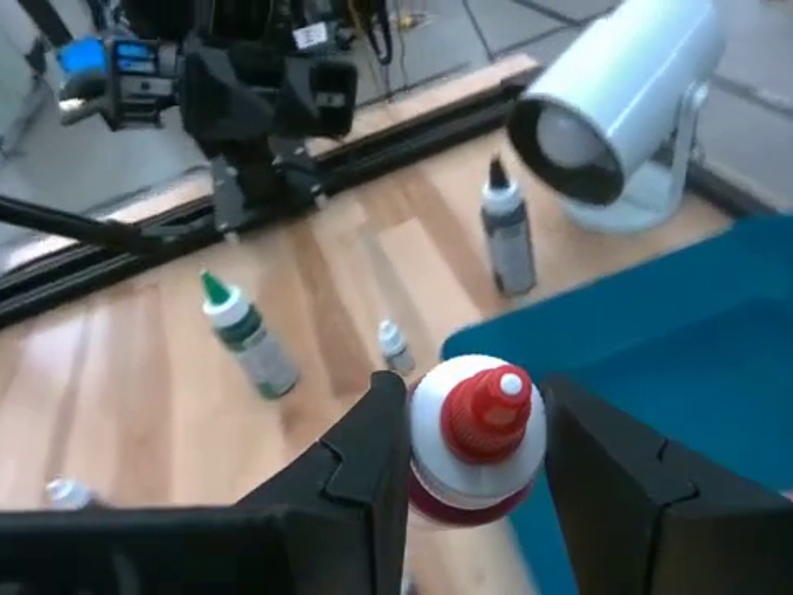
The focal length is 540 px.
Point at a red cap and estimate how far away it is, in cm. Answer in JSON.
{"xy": [484, 420], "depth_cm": 8.7}
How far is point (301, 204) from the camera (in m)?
0.608
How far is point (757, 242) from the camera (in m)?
0.357
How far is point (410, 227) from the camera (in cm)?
54.8
